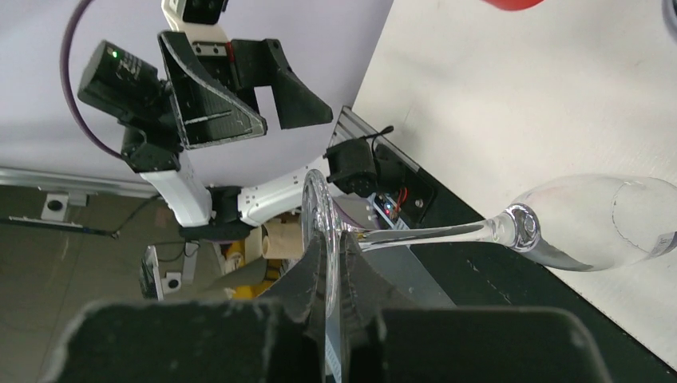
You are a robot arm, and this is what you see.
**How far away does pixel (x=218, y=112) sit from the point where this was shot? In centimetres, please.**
29.9 centimetres

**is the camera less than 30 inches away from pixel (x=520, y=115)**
yes

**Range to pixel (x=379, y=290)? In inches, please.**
3.2 inches

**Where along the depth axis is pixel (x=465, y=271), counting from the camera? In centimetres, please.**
49.6 centimetres

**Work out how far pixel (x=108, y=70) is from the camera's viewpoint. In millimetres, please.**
328 millimetres

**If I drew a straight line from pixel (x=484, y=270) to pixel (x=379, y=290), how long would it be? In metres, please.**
0.439 metres

